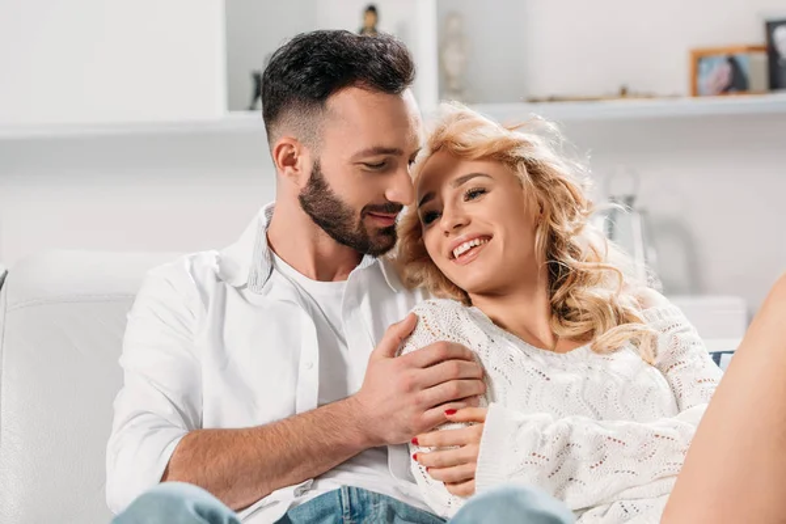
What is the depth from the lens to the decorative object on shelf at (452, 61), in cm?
368.0
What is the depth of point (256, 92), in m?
3.639
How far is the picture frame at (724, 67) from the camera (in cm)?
365.0
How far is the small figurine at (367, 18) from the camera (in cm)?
358.6
